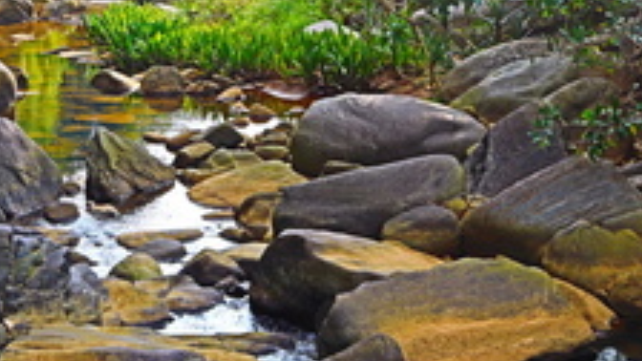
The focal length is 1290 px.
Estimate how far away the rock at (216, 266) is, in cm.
701.2
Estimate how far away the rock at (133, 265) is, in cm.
699.2
